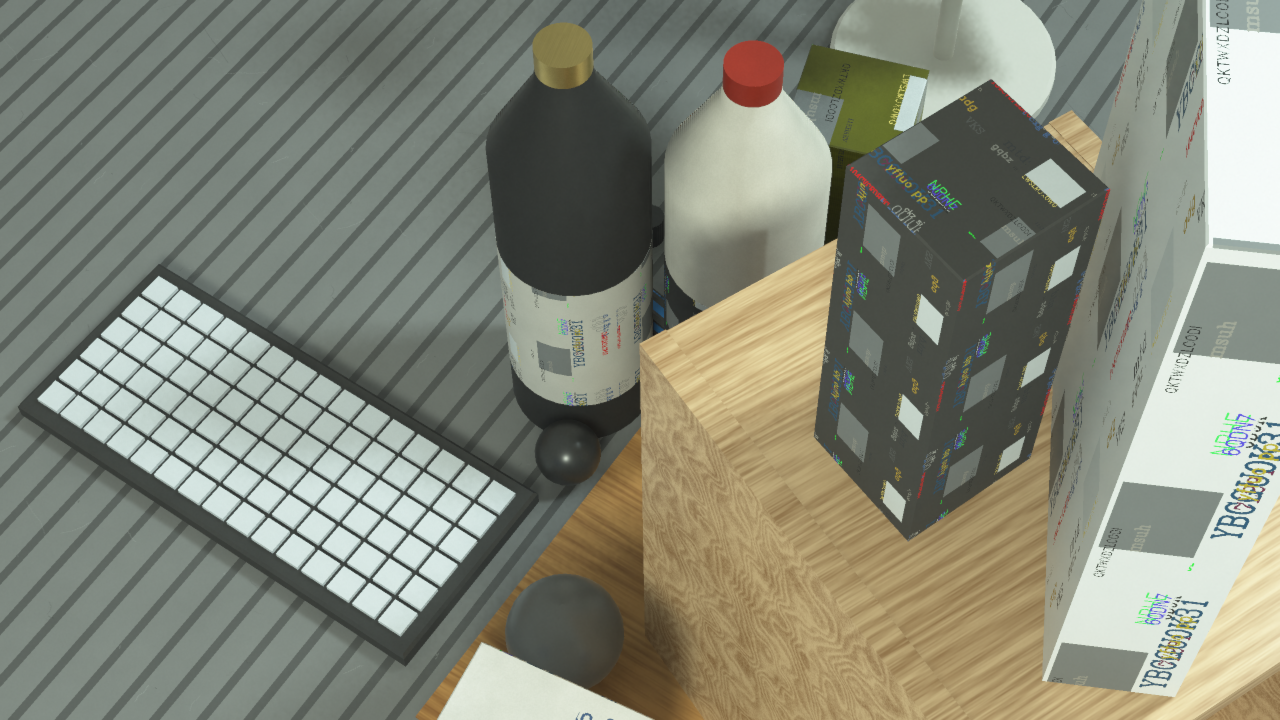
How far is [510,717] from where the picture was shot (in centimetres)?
97.7

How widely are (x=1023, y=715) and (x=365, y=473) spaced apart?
516mm

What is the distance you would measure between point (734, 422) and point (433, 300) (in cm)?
45.2

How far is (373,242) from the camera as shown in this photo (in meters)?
1.340

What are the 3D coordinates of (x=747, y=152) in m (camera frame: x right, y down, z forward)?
(0.054, -0.104, 1.031)

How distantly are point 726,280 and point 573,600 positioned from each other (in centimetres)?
19.5

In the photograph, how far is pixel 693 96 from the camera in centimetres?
140.5

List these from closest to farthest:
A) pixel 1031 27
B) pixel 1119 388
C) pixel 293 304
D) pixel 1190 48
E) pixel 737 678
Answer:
pixel 1190 48 < pixel 1119 388 < pixel 737 678 < pixel 293 304 < pixel 1031 27

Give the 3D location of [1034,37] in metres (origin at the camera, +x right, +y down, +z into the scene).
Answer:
(0.272, -0.222, 1.412)

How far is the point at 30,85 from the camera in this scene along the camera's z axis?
4.646 feet

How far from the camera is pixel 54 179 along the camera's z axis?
137.1 cm

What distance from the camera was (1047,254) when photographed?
738 mm

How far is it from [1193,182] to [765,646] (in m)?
0.426

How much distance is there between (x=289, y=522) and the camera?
1.209m

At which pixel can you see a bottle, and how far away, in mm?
(573, 237), 1082 mm

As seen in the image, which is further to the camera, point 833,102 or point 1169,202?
point 833,102

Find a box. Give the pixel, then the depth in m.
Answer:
(951, 303), 0.725 m

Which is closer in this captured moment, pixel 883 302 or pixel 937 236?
pixel 937 236

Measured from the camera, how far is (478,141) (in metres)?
1.385
